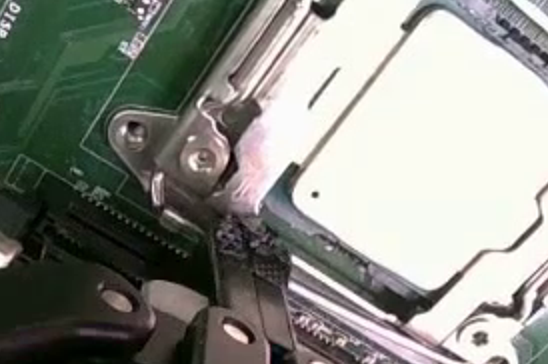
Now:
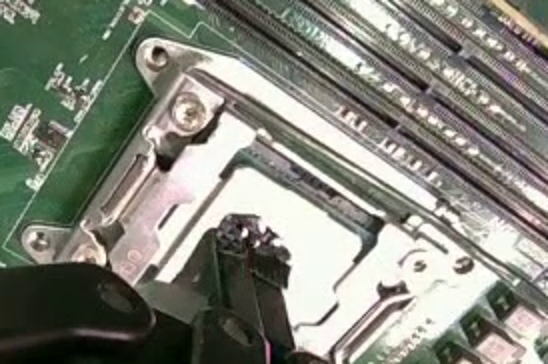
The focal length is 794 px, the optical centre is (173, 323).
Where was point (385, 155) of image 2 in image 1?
out of view
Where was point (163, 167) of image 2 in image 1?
[322, 12]
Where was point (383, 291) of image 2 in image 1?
out of view
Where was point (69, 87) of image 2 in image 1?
out of view
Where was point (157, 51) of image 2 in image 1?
out of view
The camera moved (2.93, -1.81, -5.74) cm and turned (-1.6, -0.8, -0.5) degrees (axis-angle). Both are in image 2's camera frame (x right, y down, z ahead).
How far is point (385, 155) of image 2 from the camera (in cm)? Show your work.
In image 1: out of view, so can't triangulate
Estimated depth ≈ 18.7 cm
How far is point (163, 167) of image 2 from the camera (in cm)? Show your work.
In image 1: (322, 12)
Lens distortion: small
Corrected for the turn = (322, 12) rotated by (1.6, 0.8, 0.5) degrees = (338, -13)
Disparity in y = -13 - 167 = -180 px
Pixels from centre = -13 - 323 = -336 px
Depth = (focal length * move down - pixels from centre * move ahead) / disparity = (794 * (-1.81) - (-336) * (-5.74)) / (-180) = (-1437.14 - 1928.64) / (-180) = -3365.78 / (-180) = 18.7 cm
